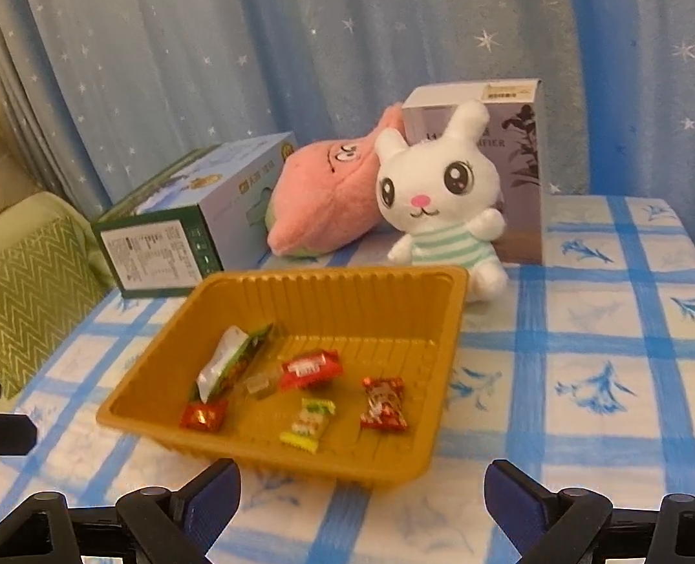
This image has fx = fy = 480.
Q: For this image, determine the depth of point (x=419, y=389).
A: ~0.386 metres
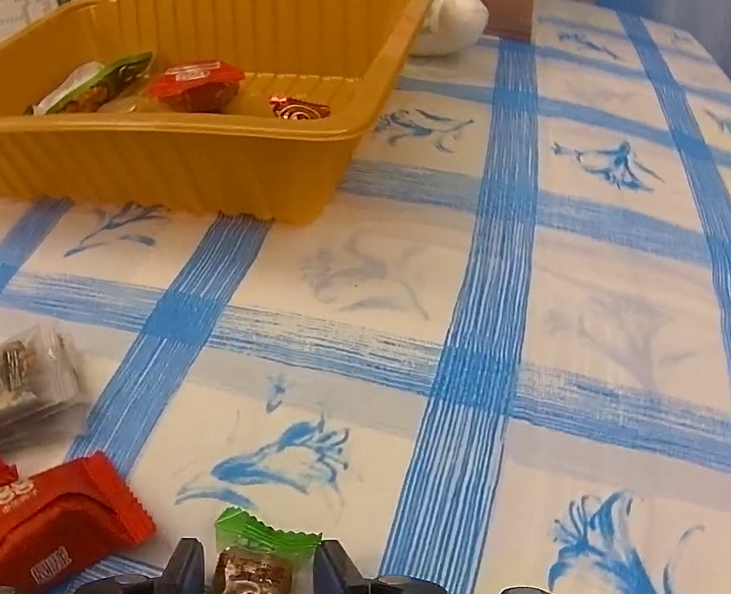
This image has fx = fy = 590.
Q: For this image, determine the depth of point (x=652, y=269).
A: ~0.254 metres
